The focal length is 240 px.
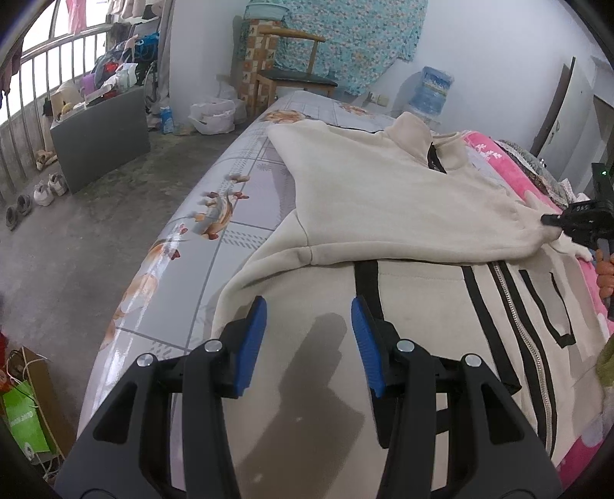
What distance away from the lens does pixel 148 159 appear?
3.337ft

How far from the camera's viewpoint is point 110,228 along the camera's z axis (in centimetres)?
69.3

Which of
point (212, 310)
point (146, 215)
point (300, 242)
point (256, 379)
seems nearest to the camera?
point (256, 379)

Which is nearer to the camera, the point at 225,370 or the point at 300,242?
the point at 225,370

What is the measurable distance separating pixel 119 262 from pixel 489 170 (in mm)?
1160

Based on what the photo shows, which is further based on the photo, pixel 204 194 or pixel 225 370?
pixel 204 194

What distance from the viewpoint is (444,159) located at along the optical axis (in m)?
0.34

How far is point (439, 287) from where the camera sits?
15.9 cm

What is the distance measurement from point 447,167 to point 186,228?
390mm

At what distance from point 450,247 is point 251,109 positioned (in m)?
1.72

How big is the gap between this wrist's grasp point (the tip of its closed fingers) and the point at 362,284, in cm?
4.1

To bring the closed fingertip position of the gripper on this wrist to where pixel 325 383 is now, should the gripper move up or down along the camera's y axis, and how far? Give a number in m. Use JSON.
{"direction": "down", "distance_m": 0.035}

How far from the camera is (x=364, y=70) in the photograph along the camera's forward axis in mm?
1464

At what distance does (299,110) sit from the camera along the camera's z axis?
393 millimetres

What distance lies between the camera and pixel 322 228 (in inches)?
6.28

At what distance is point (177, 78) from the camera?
1.10 meters

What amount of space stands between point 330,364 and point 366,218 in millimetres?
113

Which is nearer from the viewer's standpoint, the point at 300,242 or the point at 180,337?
the point at 180,337

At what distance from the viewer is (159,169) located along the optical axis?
3.203 feet

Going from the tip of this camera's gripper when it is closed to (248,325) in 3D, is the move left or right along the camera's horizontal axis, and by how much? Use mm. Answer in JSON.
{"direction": "left", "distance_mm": 24}

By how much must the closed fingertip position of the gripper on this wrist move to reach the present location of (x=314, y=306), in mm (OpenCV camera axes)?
(3, 1, 3)

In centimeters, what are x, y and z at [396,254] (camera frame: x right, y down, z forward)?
(6.4, 0.8, 16.4)

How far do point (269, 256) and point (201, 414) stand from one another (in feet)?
0.33

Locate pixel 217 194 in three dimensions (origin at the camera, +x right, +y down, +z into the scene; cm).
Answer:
(-7.8, -4.2, 18.8)

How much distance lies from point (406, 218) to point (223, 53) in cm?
184.6

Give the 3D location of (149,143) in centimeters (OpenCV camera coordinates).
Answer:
(-91.5, -57.5, 103.0)

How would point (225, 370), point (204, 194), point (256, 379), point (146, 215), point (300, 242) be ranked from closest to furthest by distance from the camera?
point (225, 370), point (256, 379), point (300, 242), point (204, 194), point (146, 215)
